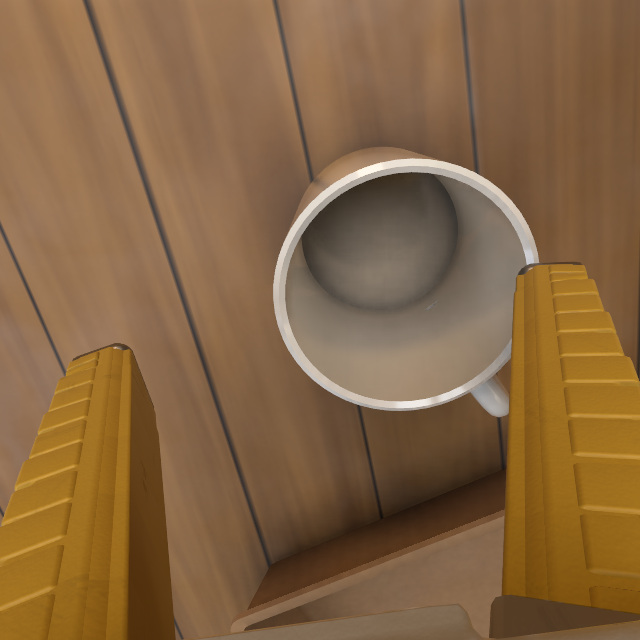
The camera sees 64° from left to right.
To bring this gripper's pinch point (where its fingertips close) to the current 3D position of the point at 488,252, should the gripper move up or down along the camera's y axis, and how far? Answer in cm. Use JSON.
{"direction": "up", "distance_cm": 3.5}

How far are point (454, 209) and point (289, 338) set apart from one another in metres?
0.121

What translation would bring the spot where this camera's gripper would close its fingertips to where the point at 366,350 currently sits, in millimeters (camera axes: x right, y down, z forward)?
(19, 6, 58)

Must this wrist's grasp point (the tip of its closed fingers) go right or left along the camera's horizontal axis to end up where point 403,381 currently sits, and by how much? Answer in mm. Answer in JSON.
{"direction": "right", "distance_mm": 31}

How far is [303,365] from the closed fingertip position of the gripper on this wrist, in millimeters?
19

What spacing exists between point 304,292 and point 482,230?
0.080 m

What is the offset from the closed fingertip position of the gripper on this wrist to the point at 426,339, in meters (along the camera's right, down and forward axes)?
(0.046, 0.001, 0.060)

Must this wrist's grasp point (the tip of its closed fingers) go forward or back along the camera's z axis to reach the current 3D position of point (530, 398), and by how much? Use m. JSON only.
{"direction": "back", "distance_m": 0.074}

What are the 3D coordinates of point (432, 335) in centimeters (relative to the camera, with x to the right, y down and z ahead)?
(5.0, 0.7, 22.9)

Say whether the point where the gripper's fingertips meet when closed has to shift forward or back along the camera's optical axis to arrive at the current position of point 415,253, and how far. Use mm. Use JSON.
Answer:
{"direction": "forward", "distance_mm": 92}

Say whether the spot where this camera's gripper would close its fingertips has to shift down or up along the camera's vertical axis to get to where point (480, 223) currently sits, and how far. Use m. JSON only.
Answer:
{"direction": "up", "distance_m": 0.047}

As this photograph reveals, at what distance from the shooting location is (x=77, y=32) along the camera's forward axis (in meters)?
0.229

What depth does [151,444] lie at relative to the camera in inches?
5.48

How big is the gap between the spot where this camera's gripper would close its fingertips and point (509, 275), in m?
0.075

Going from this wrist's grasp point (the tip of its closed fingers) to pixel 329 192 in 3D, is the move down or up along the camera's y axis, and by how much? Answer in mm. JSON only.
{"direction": "up", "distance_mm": 47}

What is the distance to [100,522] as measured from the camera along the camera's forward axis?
86 mm

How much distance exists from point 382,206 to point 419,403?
106 mm

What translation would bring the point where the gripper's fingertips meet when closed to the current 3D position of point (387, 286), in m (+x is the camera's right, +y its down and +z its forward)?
(0.033, -0.025, 0.098)

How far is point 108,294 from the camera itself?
276mm

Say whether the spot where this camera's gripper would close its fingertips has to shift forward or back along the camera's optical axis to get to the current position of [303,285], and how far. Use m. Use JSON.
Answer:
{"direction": "forward", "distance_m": 0.064}
